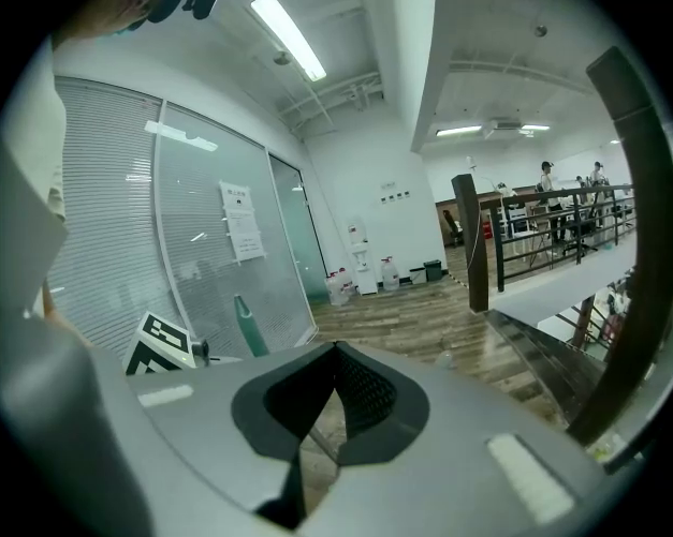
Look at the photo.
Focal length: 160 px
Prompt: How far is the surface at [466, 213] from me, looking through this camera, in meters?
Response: 1.146 meters.

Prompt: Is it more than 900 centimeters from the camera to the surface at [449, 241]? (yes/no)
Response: No.

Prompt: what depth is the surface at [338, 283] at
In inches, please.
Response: 103.3 inches.

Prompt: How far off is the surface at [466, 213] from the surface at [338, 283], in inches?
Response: 77.7 inches.

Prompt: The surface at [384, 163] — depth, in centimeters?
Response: 234.9 centimeters.

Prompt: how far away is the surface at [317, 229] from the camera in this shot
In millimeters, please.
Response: 2779 millimeters.

